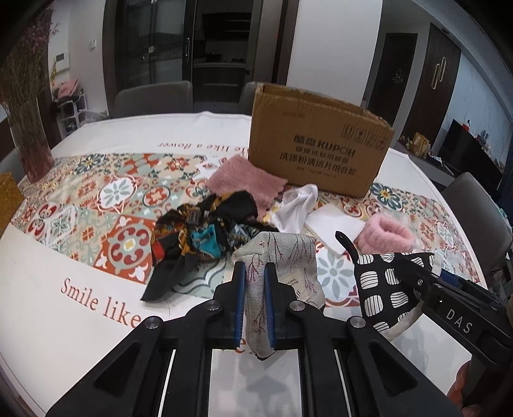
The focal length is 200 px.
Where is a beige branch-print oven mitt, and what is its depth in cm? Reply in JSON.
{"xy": [292, 252], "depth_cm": 14.9}
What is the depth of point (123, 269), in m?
0.204
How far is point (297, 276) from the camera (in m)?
0.149
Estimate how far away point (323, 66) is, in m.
1.007
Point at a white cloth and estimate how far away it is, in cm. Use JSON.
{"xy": [328, 219], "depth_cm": 29.0}
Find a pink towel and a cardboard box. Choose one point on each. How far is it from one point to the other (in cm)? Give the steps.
Pink towel: pixel (236, 174), depth ≈ 29.9 cm
Cardboard box: pixel (307, 138), depth ≈ 27.4 cm
Difference across the image ≈ 12.1 cm
Depth difference = 29.9 - 27.4 = 2.5 cm
Distance = sqrt(difference across the image^2 + depth difference^2) = sqrt(12.1^2 + 2.5^2) = 12.4 cm
